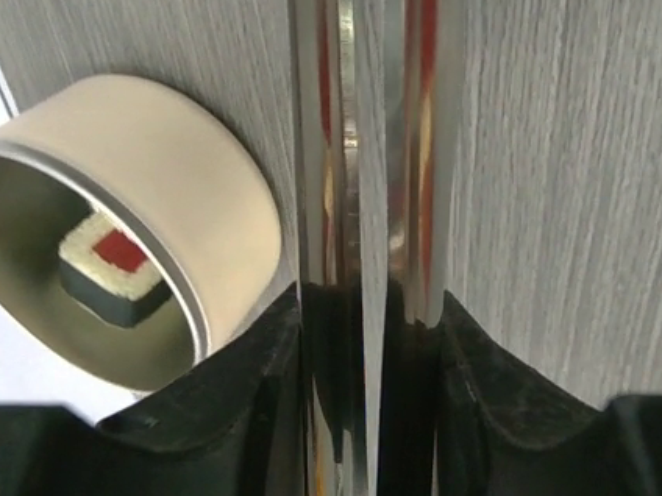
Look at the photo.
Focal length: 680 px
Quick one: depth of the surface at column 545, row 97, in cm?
The camera is 19 centimeters from the surface at column 545, row 97.

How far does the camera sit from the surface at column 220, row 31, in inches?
I'd say 9 inches.

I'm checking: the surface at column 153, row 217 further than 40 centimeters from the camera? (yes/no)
no

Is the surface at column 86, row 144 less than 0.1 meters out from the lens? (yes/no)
no

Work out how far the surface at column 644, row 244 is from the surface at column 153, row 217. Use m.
Best guess: 0.15 meters.

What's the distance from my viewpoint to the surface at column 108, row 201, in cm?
21 centimeters.

